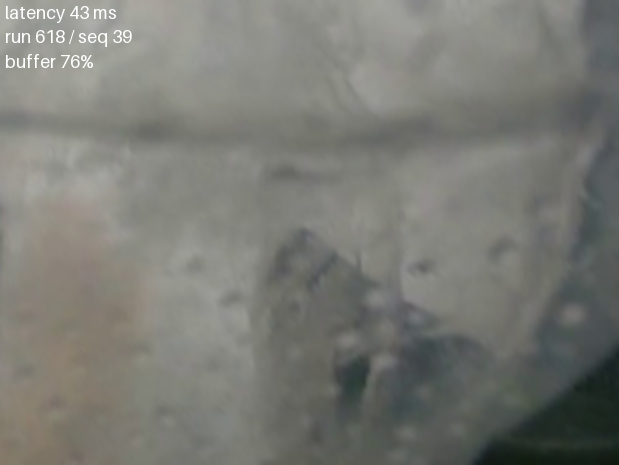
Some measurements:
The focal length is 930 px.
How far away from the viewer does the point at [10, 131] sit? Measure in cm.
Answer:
22.0 cm.
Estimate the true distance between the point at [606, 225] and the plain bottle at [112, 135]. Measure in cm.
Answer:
12.7 cm.
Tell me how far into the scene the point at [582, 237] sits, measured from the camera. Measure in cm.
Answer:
25.1 cm.
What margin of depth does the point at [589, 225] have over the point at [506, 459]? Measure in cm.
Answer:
18.5 cm.
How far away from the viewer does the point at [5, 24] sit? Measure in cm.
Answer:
22.2 cm.
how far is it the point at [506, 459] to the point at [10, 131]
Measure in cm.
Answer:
18.0 cm.
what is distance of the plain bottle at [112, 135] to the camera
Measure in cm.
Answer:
22.3 cm.
